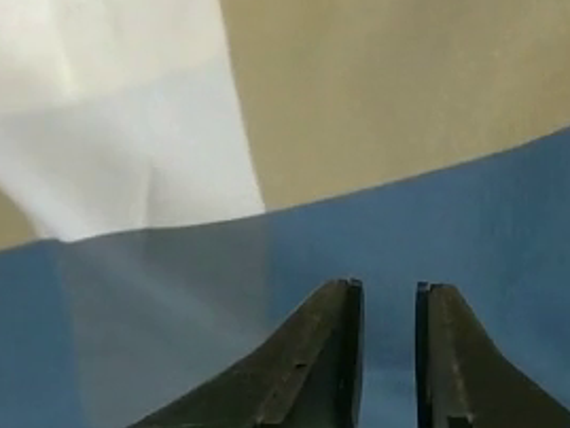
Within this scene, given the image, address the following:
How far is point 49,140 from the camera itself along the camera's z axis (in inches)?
15.22

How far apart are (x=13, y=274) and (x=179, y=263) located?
10.8 centimetres

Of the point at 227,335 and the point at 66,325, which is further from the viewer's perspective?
the point at 66,325

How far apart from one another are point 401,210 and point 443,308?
0.151 metres

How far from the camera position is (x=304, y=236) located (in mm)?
307

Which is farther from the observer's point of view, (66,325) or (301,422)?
(66,325)

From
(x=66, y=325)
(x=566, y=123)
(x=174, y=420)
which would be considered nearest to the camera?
(x=174, y=420)

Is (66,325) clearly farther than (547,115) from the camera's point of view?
Yes

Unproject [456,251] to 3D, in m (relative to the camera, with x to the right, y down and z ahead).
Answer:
(0.056, 0.012, 0.266)

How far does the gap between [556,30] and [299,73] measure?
96 mm

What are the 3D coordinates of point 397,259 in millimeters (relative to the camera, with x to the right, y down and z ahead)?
(38, 15, 281)

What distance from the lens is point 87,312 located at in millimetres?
387

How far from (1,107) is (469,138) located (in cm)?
23.5

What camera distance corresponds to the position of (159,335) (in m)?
0.362

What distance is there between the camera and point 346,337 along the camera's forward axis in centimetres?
13.4

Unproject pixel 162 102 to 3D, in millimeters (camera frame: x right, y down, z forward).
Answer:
(-48, -45, 343)

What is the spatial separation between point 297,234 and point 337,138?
0.039m

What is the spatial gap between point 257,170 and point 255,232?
0.023m

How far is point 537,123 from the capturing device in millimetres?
251

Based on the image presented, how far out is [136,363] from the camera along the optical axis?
1.227 ft

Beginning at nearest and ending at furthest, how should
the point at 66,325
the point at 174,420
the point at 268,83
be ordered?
the point at 174,420 → the point at 268,83 → the point at 66,325

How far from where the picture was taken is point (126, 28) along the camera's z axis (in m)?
0.349

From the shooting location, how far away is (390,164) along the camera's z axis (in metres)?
0.286
